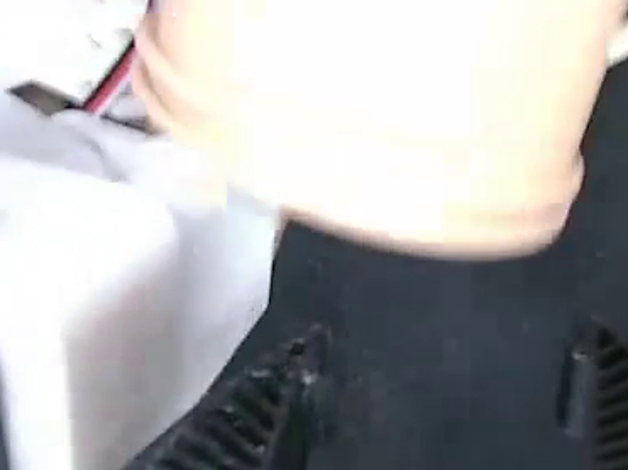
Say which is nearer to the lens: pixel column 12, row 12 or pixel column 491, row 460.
pixel column 12, row 12
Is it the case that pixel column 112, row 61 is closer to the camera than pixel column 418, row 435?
yes
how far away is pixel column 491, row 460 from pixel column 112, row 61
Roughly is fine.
14 cm
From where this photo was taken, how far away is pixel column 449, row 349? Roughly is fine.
19 cm
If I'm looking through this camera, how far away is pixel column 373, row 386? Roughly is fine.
20 cm
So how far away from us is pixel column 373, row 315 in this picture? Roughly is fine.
19 cm
